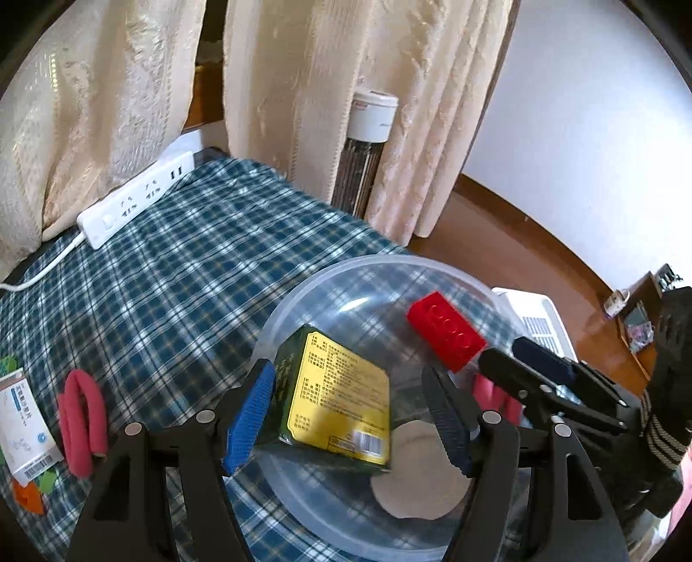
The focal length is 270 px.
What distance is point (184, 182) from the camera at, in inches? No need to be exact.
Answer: 11 inches
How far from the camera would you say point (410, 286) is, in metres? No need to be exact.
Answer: 0.25 metres
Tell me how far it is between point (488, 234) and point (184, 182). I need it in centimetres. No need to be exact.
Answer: 203 centimetres
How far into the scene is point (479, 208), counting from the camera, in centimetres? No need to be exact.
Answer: 206 centimetres
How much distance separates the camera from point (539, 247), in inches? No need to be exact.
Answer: 75 inches
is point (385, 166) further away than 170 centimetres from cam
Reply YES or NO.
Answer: NO
